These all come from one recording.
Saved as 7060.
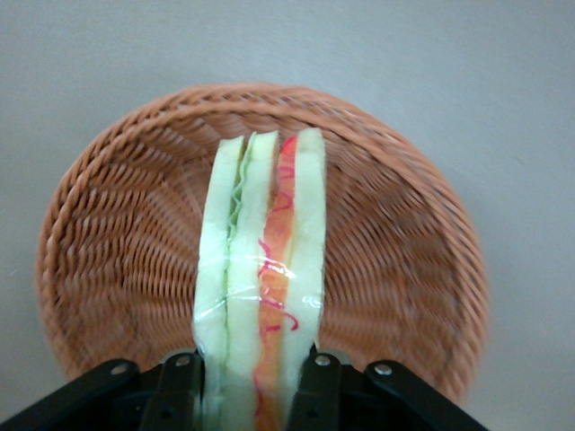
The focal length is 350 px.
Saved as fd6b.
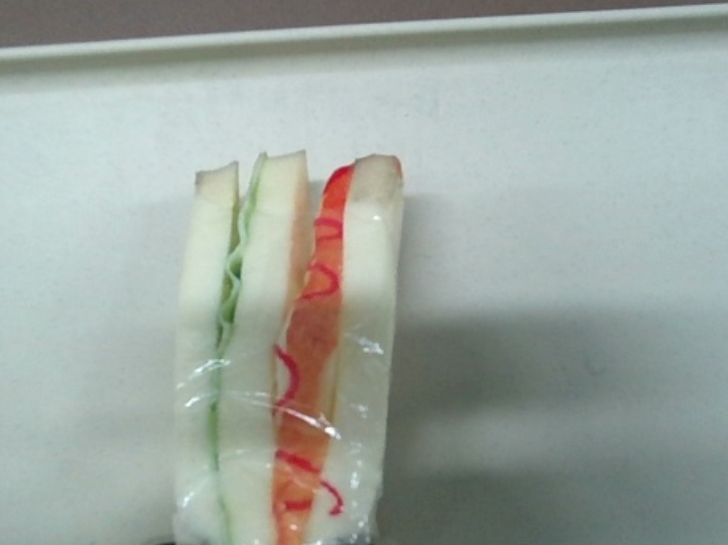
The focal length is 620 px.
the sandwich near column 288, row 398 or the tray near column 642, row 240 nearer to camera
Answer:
sandwich
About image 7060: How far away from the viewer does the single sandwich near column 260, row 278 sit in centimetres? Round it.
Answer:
13
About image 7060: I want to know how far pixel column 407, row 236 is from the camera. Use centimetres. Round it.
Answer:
23
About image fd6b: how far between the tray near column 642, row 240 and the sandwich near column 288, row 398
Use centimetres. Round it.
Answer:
13
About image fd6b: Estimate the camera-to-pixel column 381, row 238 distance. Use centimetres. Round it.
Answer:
14
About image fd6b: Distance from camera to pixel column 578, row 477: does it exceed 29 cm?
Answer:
No
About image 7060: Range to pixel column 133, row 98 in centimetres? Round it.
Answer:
25
